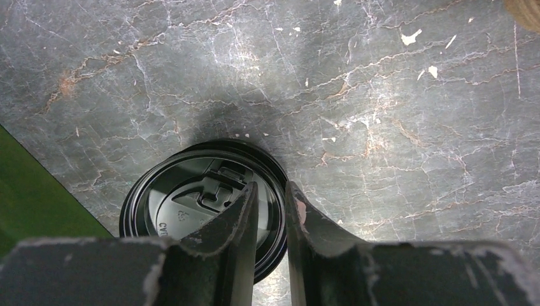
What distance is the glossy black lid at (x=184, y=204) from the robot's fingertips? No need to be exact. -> 6 centimeters
